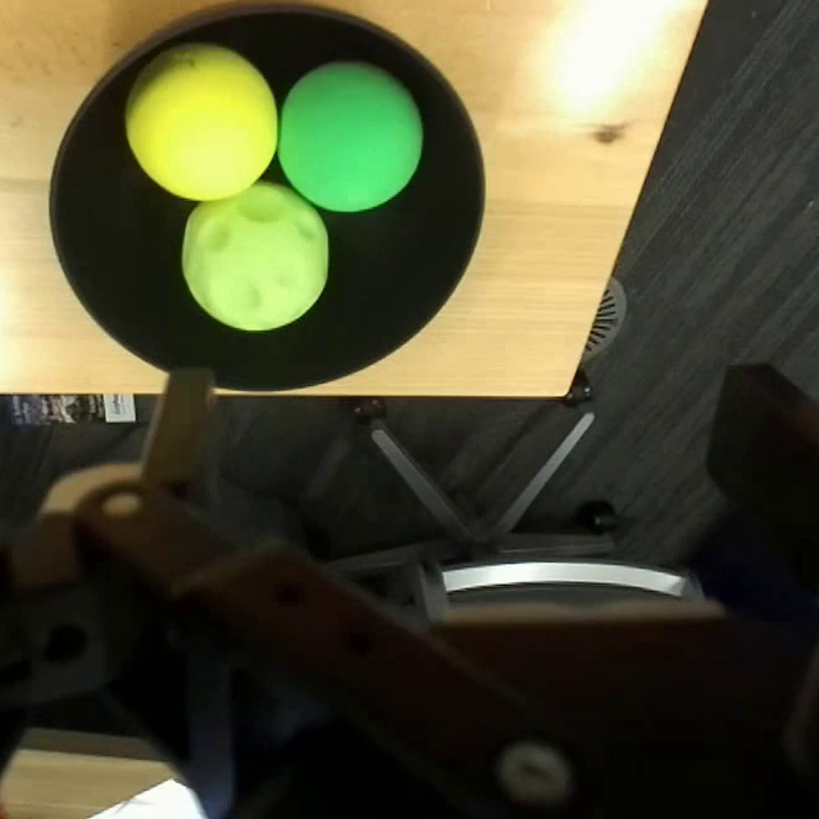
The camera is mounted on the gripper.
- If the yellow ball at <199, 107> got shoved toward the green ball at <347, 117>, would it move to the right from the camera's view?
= yes
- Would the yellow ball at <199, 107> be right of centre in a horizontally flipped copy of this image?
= yes
